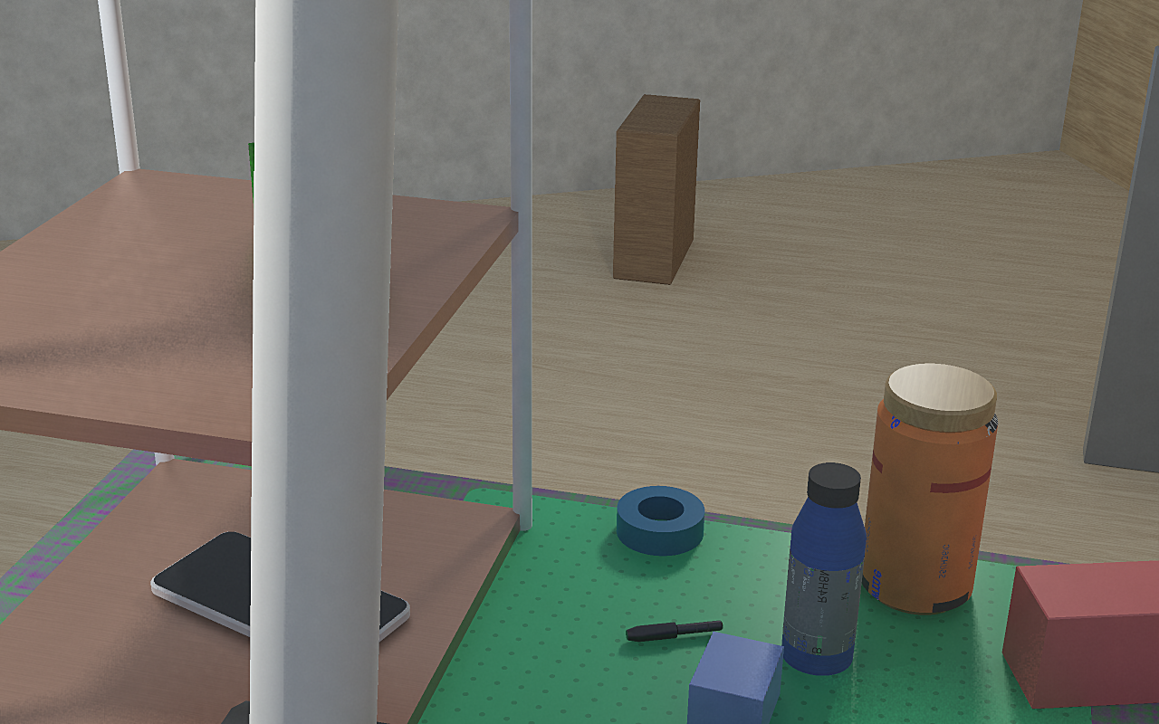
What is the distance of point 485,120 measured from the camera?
418.3cm

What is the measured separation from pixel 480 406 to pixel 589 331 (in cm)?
43.1

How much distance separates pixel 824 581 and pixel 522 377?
0.803ft

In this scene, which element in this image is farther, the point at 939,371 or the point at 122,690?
the point at 939,371

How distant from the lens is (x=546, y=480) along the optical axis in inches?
115.84

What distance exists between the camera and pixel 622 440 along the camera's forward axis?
308.3 centimetres

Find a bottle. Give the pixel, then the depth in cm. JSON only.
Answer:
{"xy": [825, 573], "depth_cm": 90.8}

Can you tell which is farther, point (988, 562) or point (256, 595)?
point (988, 562)

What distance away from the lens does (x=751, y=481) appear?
9.665 ft

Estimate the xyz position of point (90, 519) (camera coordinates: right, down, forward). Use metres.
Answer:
(-0.341, 0.110, 1.086)

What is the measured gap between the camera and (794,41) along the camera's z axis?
170.37 inches

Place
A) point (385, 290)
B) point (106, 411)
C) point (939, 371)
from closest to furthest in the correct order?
point (385, 290) → point (106, 411) → point (939, 371)

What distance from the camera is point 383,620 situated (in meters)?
0.95

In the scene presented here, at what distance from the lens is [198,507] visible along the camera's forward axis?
3.536 ft

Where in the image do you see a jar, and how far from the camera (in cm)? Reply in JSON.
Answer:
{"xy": [928, 487], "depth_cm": 95.0}

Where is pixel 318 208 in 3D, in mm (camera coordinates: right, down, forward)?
(-84, -49, 499)

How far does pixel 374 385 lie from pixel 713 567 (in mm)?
556

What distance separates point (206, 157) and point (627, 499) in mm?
3162

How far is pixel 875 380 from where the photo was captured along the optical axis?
3.33 meters
